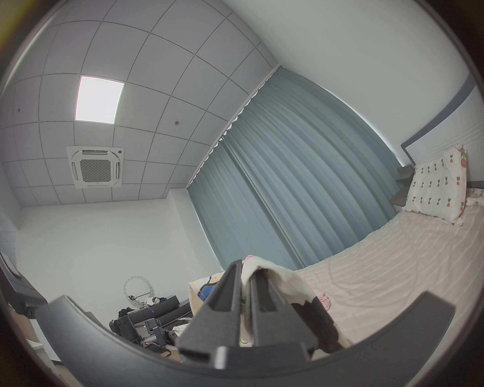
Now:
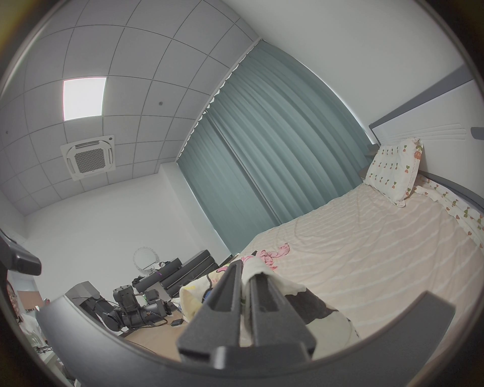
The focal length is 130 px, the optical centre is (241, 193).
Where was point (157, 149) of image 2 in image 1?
[168, 173]
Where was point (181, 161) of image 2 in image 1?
[191, 189]
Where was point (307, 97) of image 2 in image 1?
[331, 121]
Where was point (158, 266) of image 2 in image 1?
[151, 301]
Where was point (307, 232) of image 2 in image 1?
[350, 278]
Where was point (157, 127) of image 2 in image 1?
[171, 149]
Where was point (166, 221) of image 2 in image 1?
[168, 251]
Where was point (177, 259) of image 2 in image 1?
[174, 297]
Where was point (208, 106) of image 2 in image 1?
[225, 133]
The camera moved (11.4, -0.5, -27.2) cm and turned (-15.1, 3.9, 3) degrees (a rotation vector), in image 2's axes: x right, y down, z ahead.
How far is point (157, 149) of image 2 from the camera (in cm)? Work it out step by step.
Same point in image 1: (168, 173)
Lens distortion: too large to triangulate
Depth by eye ≈ 245.7 cm
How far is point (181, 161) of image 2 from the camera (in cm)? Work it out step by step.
Same point in image 1: (191, 189)
Lens distortion: too large to triangulate
Depth by eye ≈ 317.1 cm
